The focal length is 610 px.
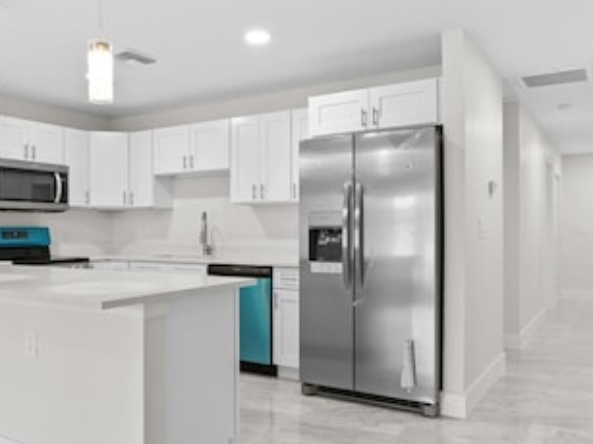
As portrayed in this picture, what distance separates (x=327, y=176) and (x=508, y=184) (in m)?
2.77

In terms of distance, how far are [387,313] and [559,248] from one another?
25.1 feet

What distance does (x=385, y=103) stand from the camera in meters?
4.30

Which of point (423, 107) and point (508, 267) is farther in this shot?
point (508, 267)

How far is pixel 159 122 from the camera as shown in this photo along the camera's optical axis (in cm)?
620

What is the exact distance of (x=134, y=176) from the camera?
5904 millimetres

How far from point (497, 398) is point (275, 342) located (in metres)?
1.63

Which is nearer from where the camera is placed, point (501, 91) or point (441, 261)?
point (441, 261)

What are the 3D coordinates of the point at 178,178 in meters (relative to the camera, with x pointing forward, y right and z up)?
(6.08, -1.19, 0.43)

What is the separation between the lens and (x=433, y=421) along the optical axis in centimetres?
383

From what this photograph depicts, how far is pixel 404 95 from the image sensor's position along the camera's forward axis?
423 centimetres

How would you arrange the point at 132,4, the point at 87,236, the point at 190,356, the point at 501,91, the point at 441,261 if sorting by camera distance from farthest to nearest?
the point at 87,236 > the point at 501,91 > the point at 441,261 > the point at 132,4 > the point at 190,356

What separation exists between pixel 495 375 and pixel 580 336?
100.0 inches

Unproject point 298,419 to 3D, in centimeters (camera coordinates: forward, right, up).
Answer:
(377, 0, -122)

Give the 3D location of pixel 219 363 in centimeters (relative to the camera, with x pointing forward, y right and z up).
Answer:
(291, -38, -68)

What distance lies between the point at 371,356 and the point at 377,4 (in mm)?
2168

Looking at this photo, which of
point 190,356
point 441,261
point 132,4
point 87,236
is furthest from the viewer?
point 87,236

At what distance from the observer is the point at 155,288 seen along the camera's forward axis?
2.51 m

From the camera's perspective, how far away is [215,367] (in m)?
2.88

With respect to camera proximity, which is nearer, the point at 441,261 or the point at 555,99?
the point at 441,261

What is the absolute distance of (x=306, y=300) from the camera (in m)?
4.36

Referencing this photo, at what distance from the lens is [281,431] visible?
3529 mm

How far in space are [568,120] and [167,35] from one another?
17.2ft
